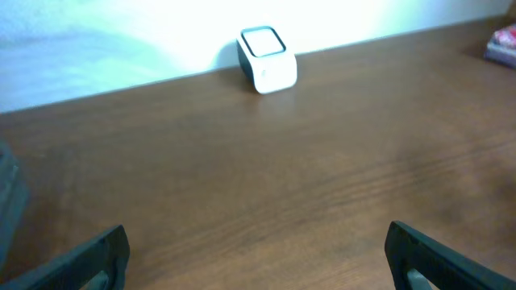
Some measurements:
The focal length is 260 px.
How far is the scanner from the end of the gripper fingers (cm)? Roughly 43.2 cm.
